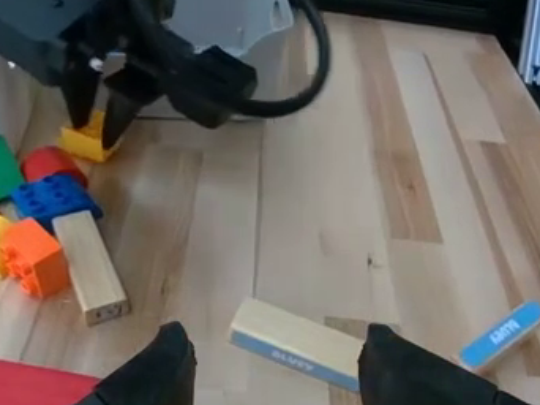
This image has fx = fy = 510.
(1) Work out how the tool tip must move in its own frame to touch the small red square plastic block located at x=13, y=394. Round it. Tell me briefly.
Solution: 10 cm to the left, 8 cm down and 9 cm forward from the fingertips.
(2) In the direction the gripper is pointing, how far off is the orange brick? Round it. Tell me briefly.
Solution: Roughly 17 cm.
(3) quick check: the orange brick left or right of the tool tip
Tell me briefly.
Solution: Looks like left.
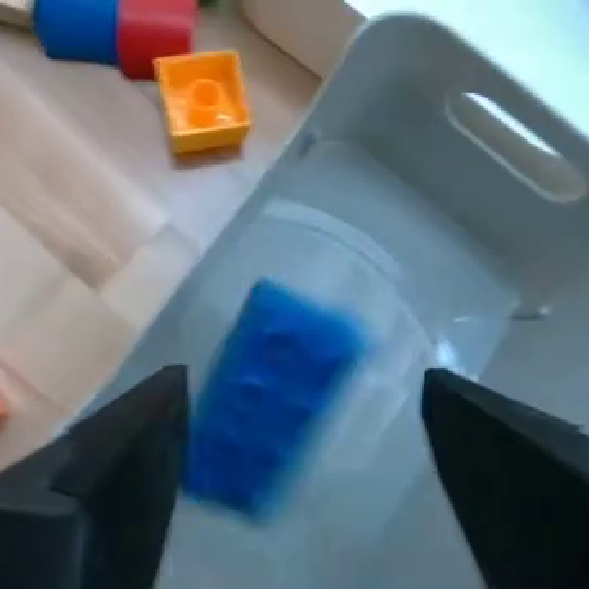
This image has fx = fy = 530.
(4) Work out how the tool tip must move in its own frame to touch the red block located at x=159, y=41. Round it. Tell me briefly.
Solution: 5 cm to the left, 8 cm up and 14 cm forward from the fingertips.
(5) In the direction the gripper is pointing, how far off is the blue block located at x=82, y=41? Round it. Tell me briefly.
Solution: Roughly 14 cm.
(6) quick check: the small yellow square plastic block located at x=198, y=76 left or right of the tool tip
Tell me briefly.
Solution: Looks like left.
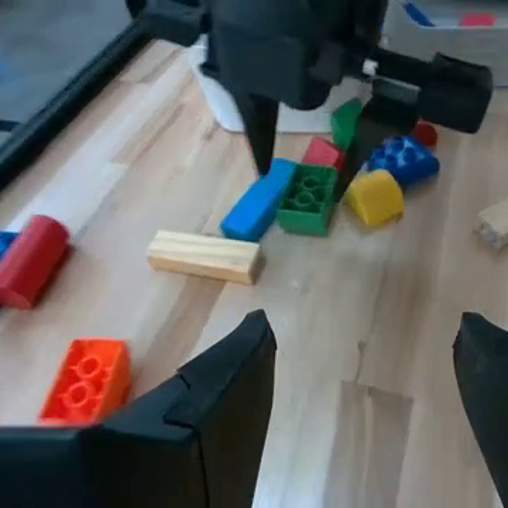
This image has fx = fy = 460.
(7) In the direction the gripper is pointing, how far off is the red block located at x=16, y=282? Round it. Tell me briefly.
Solution: Roughly 17 cm.
(8) quick check: the red block located at x=16, y=282 left or right of the tool tip
Tell me briefly.
Solution: Looks like left.
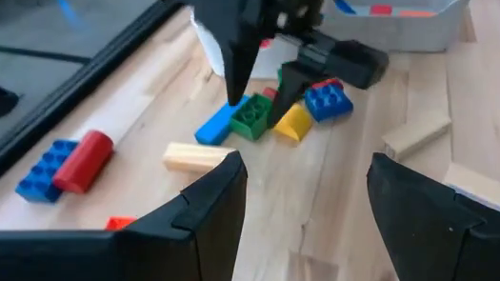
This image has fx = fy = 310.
(9) In the direction the gripper is pointing, how far off is the red block located at x=80, y=169? Round it. Tell me briefly.
Solution: Roughly 17 cm.
(10) quick check: the red block located at x=80, y=169 left or right of the tool tip
Tell me briefly.
Solution: Looks like left.
